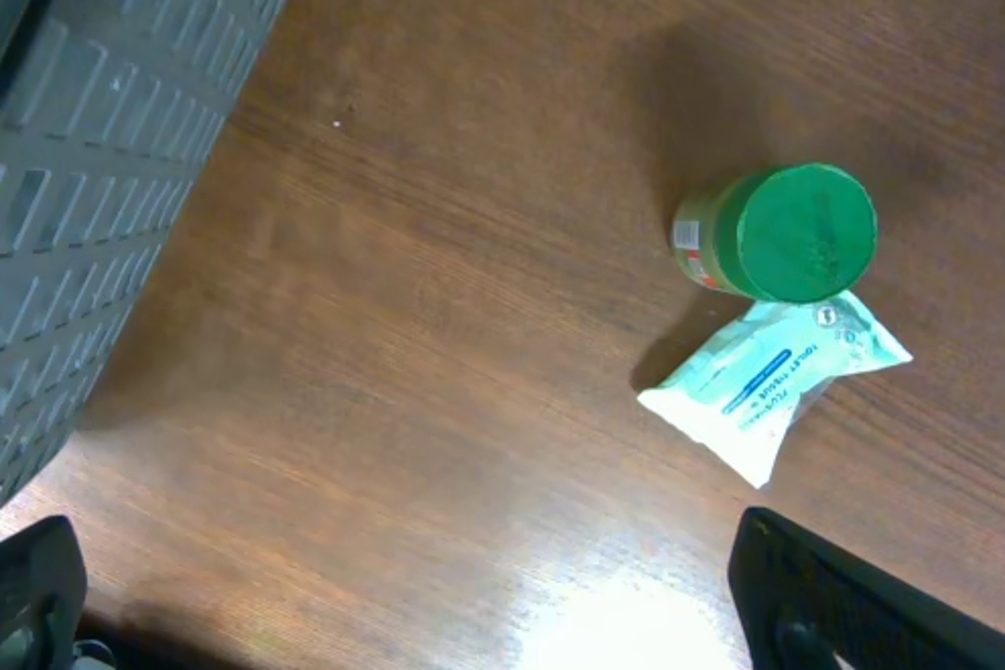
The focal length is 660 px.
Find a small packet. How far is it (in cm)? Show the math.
Position in the image: (764, 366)
Opposite edges: (698, 441), (862, 304)
Apparent span = sqrt((862 - 698)**2 + (441 - 304)**2) = 214 px
Real span ~ 11.5 cm
Distance from the camera = focal length * real span / apparent span = 660 * 11.5 / 214 = 35.5 cm
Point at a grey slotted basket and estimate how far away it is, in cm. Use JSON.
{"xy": [15, 214], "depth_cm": 18.3}
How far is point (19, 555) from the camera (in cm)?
8.0
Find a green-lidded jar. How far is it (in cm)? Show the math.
Position in the image: (778, 234)
Opposite edges: (766, 171), (783, 302)
Apparent span = sqrt((783 - 766)**2 + (302 - 171)**2) = 132 px
Real span ~ 6.1 cm
Distance from the camera = focal length * real span / apparent span = 660 * 6.1 / 132 = 30.5 cm
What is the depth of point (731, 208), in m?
0.31
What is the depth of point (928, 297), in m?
0.39
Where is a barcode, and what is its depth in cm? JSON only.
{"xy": [687, 226], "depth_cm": 36.0}
